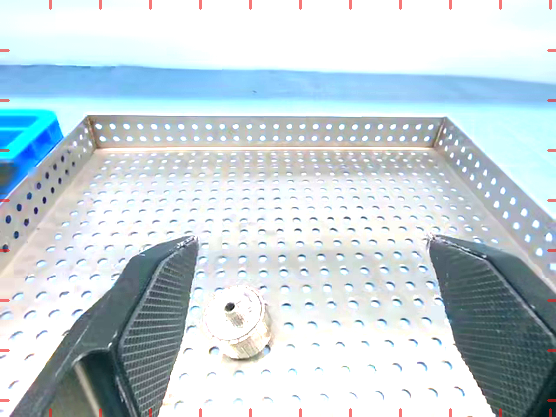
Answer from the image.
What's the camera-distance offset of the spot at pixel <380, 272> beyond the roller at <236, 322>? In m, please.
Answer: 0.071
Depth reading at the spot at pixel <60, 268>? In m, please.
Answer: 0.257
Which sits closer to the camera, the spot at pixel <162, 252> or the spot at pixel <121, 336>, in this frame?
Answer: spot at pixel <121, 336>
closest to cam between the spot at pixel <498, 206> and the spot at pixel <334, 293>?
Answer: spot at pixel <334, 293>
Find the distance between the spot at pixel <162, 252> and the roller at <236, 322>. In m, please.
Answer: 0.118
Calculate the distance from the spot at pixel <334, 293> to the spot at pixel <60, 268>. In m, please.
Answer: 0.205
